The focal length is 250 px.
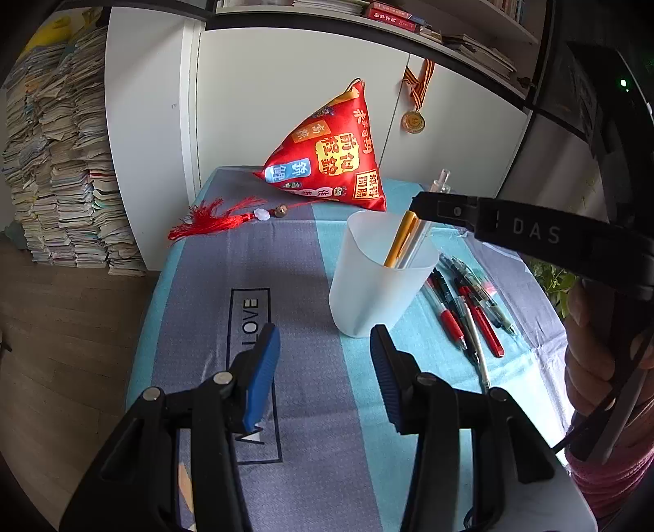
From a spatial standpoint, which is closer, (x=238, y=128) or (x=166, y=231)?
(x=238, y=128)

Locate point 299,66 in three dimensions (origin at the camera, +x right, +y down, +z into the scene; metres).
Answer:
(-0.068, -0.477, 0.452)

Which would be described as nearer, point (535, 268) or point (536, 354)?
point (536, 354)

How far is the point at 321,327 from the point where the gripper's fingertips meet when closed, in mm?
98

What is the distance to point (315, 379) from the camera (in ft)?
0.620

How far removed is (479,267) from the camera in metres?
0.342

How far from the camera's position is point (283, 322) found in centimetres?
22.2

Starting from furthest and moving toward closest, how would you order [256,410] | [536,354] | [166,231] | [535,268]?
[166,231] → [535,268] → [536,354] → [256,410]

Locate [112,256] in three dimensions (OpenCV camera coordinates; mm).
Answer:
(-876, -43, 737)

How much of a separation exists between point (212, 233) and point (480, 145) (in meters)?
0.832

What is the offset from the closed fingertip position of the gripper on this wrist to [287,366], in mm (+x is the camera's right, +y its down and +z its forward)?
(-34, 46, 62)

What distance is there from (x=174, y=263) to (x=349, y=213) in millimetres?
249

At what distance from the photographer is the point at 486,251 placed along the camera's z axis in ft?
1.235

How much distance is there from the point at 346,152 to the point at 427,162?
1.671 ft

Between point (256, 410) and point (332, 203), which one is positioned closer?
point (256, 410)

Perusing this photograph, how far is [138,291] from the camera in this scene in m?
0.762

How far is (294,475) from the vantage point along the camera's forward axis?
130mm

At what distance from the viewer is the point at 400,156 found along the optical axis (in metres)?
0.671

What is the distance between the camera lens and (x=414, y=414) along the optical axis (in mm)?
66

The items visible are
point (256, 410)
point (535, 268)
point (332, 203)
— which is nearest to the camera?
point (256, 410)

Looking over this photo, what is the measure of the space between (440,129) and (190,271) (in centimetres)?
73.5

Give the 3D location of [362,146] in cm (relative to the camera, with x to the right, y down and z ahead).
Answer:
(4.8, -16.7, 31.6)

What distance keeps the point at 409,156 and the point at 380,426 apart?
0.711 meters

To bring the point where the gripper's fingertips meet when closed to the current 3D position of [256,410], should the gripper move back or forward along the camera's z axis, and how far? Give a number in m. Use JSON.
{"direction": "back", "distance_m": 0.059}

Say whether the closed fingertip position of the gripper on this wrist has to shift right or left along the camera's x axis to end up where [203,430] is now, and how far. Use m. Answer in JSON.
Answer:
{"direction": "left", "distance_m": 0.034}

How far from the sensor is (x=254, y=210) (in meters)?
0.332

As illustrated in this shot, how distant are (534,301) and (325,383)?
0.366m
